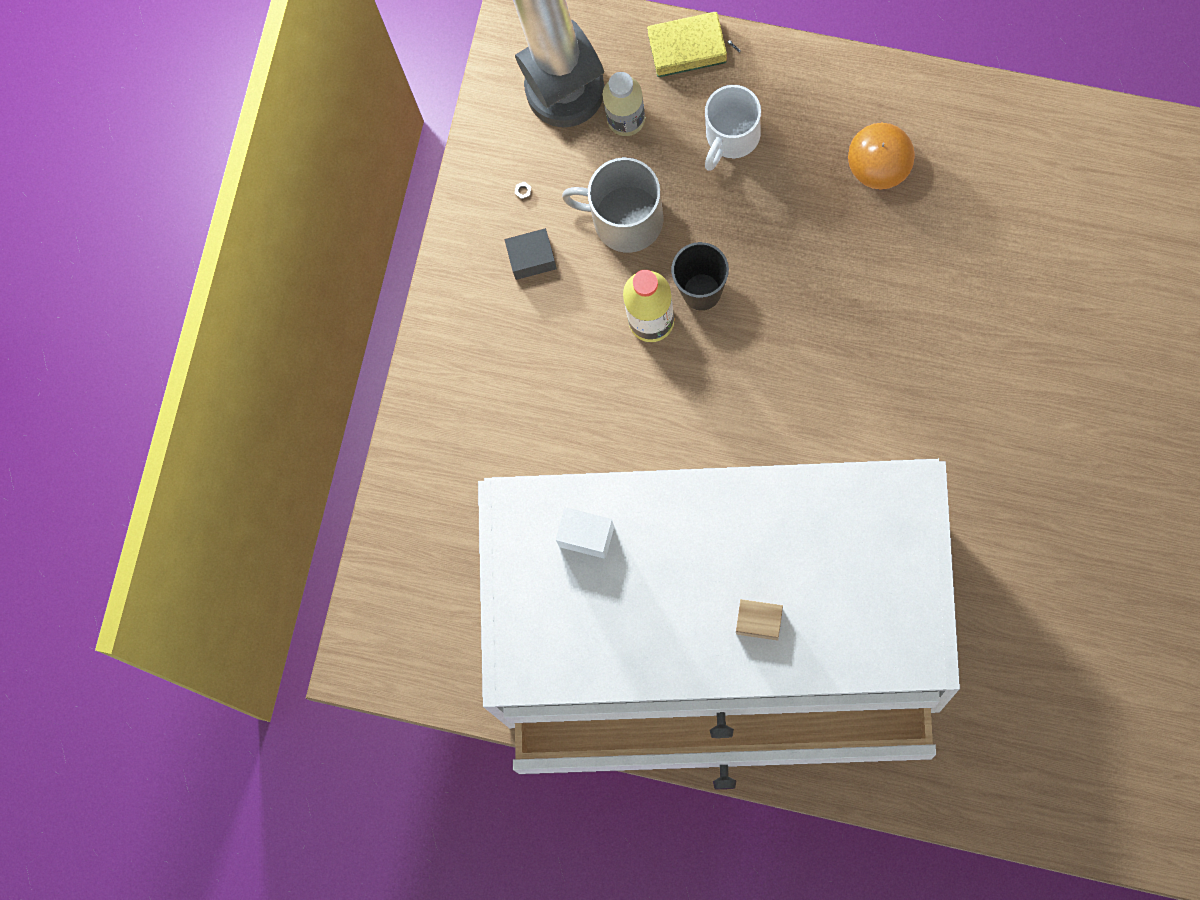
Prompt: Of the surface at column 750, row 809 and the surface at column 816, row 739, which has the smaller depth?
Response: The surface at column 816, row 739.

Prompt: How far off is the cup seen at column 700, row 274 from whoever took this picture? Roughly is fine. Say it as you would aloud.
Response: Three hundred two centimetres.

Prompt: For this image, determine the depth of the block seen at column 530, row 254. Roughly is fine. Say it as you would aloud.
Response: Three hundred centimetres.

Prompt: From the viewpoint of this shot, is the bottle seen at column 624, row 104 under 130 centimetres away? Yes or no?
Response: No.

Prompt: Estimate the camera's range to the surface at column 542, row 621. Roughly is fine. Say it as you would aloud.
Response: Two hundred sixty-five centimetres.

